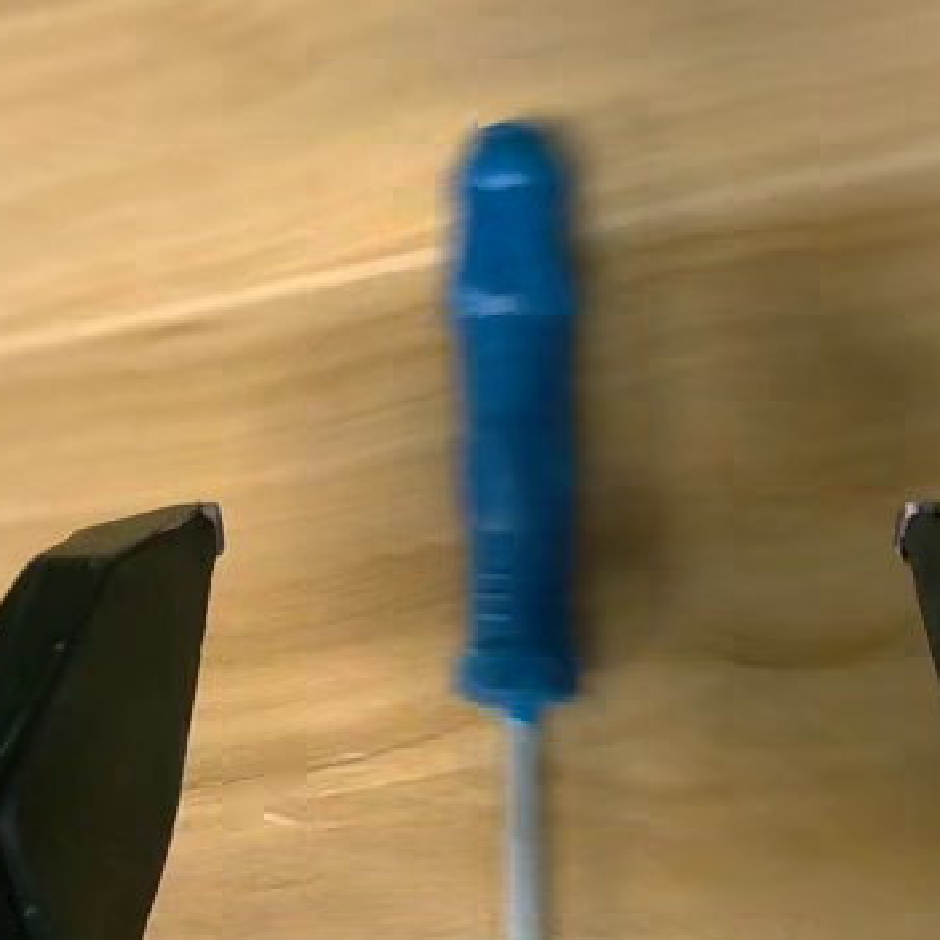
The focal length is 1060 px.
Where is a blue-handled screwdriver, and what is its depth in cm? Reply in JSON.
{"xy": [511, 289], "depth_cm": 15.8}
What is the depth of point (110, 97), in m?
0.205
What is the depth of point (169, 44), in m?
0.205
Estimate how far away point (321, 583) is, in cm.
16.8
